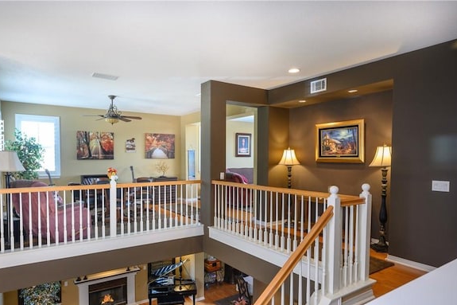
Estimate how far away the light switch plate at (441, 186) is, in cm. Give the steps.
Edge pixels: (431, 185), (450, 186)
True size ≈ 21.8 cm
Size in pixels = √((450 − 431)² + (186 − 185)²) = 19 px
Focal length ≈ 280 px
Depth = focal length × true size / size in pixels = 280 × 21.8 / 19 = 321.3 cm
